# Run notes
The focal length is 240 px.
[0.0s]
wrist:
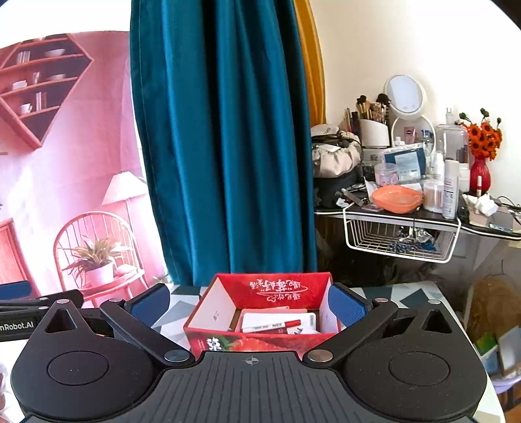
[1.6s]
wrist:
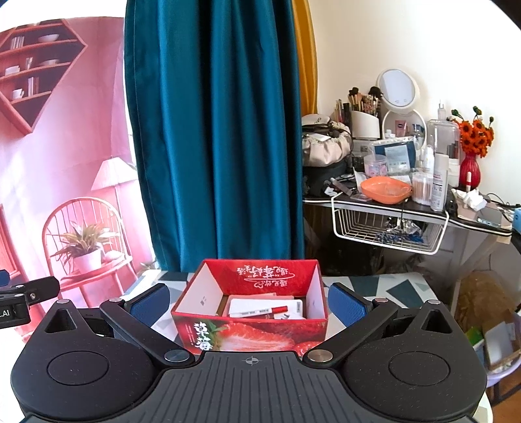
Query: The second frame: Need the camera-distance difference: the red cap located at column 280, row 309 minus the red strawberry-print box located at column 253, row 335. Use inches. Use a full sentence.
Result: Behind the red strawberry-print box located at column 253, row 335, at a greater camera distance, sits the red cap located at column 280, row 309, by 4.6 inches.
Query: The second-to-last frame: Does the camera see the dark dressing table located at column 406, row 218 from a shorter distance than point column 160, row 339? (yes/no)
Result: No.
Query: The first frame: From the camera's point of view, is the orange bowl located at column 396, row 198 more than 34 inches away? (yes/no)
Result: No.
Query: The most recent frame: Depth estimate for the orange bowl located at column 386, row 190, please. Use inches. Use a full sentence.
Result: Relative to the camera, the orange bowl located at column 386, row 190 sits at a depth of 23.5 inches.
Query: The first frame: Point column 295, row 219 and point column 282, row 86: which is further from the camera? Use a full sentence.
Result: Measured from the camera, the farther of point column 295, row 219 and point column 282, row 86 is point column 295, row 219.
